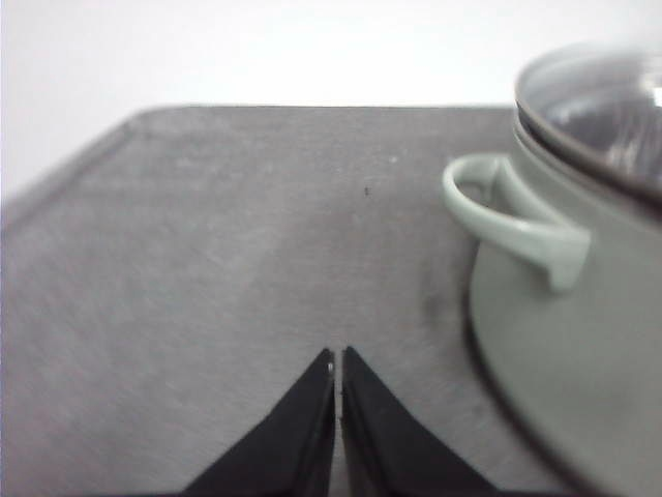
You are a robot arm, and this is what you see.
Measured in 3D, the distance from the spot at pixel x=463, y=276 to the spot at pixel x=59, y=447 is 274 millimeters.
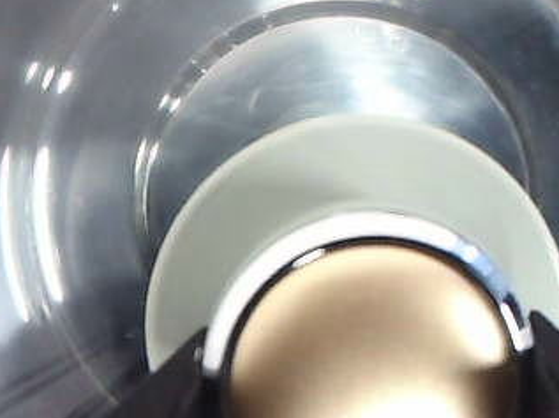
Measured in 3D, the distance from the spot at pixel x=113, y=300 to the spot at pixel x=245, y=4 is 103 millimeters.
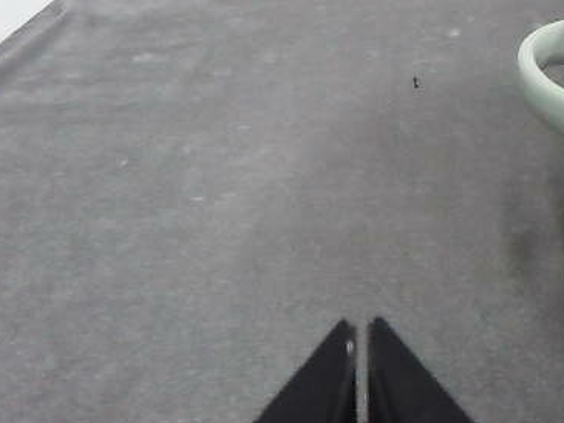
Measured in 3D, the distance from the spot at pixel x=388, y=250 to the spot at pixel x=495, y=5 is 326 millimeters.
